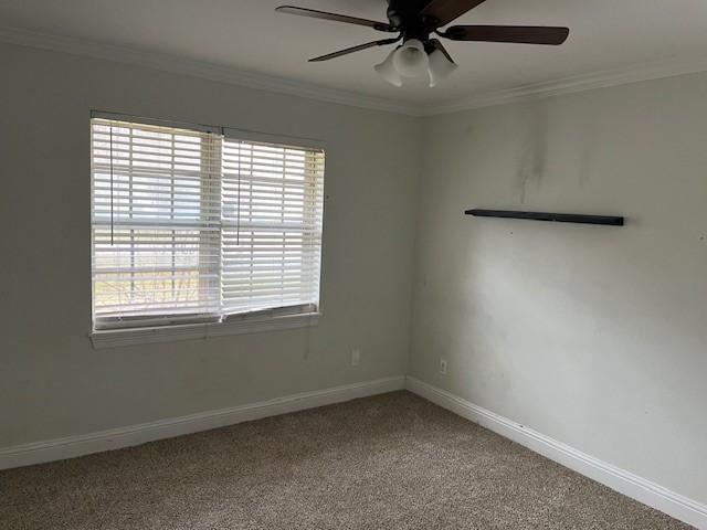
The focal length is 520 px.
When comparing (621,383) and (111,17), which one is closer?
(111,17)

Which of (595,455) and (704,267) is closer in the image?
(704,267)

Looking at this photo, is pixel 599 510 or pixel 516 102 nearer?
pixel 599 510

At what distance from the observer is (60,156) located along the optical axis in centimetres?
271

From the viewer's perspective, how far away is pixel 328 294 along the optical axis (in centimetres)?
374

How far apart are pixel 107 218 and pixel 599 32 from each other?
8.60 feet

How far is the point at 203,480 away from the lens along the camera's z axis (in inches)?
107

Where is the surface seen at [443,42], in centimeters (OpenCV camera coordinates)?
(43, -107, 250)

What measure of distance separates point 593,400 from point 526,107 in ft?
5.93

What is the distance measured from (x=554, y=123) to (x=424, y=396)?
2208mm

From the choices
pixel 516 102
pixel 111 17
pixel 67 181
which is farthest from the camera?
pixel 516 102

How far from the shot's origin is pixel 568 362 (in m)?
3.06

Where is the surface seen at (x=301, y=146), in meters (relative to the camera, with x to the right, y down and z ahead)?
(-0.35, -0.80, 3.47)

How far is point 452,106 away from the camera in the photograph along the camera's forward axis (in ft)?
12.2

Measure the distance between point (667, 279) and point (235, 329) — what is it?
249cm

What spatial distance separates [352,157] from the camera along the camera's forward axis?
147 inches

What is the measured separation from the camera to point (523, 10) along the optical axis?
205cm

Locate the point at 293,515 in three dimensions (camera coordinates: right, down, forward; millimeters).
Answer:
(-284, 1182, 2447)

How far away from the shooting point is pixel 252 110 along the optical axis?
3.26 m

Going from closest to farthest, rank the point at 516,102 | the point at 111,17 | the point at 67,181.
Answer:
1. the point at 111,17
2. the point at 67,181
3. the point at 516,102

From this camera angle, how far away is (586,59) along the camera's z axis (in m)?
2.61

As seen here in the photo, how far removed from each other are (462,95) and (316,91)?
3.25 ft

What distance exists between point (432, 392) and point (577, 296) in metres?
1.44
